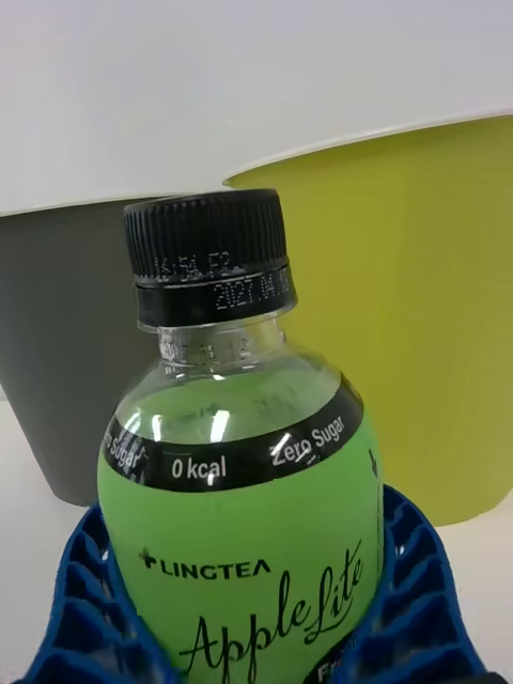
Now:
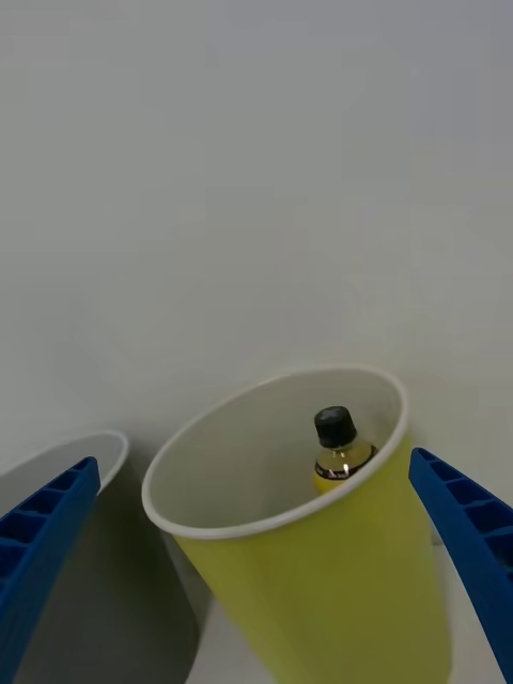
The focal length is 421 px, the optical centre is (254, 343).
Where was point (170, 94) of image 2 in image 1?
out of view
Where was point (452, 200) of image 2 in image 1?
out of view
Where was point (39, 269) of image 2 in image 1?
out of view
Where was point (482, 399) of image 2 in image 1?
out of view
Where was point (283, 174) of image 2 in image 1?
out of view
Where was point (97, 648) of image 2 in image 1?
[119, 366]
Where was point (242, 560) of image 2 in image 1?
[352, 193]
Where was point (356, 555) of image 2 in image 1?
[488, 227]
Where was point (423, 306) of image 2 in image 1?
out of view
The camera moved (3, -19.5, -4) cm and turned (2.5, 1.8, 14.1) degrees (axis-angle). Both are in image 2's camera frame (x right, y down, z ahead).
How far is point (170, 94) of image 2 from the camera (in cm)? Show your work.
Match in image 1: out of view, so can't triangulate
Depth ≈ 33.7 cm
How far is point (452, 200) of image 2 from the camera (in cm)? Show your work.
Match in image 1: out of view, so can't triangulate
Depth ≈ 31.4 cm
